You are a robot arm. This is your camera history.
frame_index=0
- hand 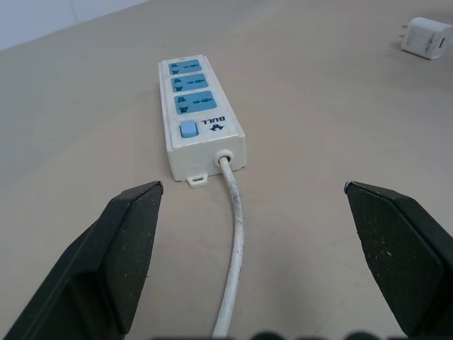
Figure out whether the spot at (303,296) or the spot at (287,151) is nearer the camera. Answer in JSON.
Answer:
{"result": "spot at (303,296)"}
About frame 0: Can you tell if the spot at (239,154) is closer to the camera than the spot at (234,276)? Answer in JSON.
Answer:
{"result": false}
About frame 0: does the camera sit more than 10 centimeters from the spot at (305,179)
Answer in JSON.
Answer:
{"result": true}
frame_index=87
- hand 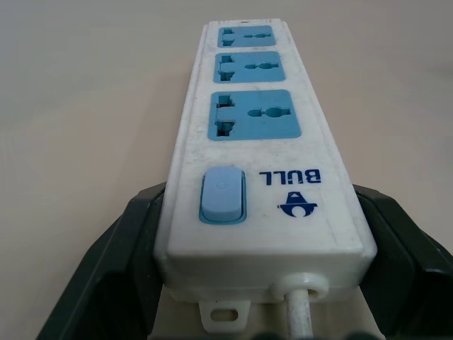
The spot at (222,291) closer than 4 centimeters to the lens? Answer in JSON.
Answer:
{"result": false}
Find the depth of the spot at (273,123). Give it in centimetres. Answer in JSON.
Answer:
{"result_cm": 9.8}
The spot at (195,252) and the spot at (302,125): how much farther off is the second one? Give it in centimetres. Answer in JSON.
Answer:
{"result_cm": 3.2}
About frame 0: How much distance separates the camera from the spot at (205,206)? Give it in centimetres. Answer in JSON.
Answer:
{"result_cm": 19.5}
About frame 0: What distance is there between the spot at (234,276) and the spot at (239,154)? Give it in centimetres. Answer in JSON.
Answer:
{"result_cm": 8.7}
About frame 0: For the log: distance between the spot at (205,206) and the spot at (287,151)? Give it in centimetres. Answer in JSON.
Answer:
{"result_cm": 8.4}
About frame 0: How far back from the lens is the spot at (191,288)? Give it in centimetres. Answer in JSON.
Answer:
{"result_cm": 15.1}
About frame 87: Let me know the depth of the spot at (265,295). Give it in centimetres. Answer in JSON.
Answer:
{"result_cm": 7.9}
